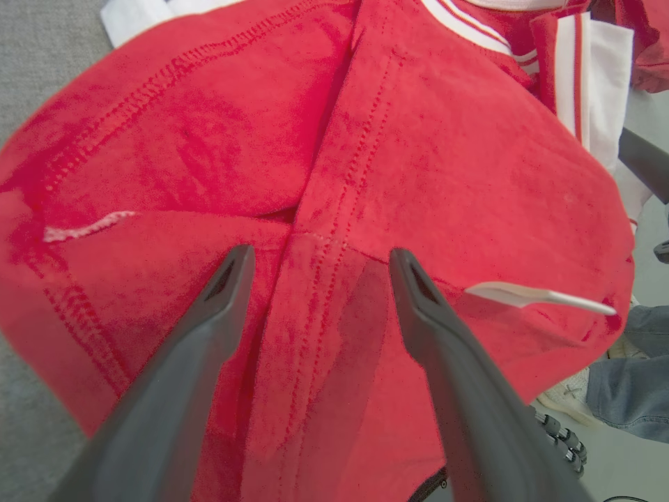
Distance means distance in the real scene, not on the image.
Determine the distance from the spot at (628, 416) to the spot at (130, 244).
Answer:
around 880 millimetres
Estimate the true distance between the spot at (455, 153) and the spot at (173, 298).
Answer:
around 123 millimetres
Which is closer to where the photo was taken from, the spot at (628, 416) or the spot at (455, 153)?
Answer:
the spot at (455, 153)
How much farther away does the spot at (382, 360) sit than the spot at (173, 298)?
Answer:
around 28 millimetres
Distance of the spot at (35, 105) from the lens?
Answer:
around 92 millimetres
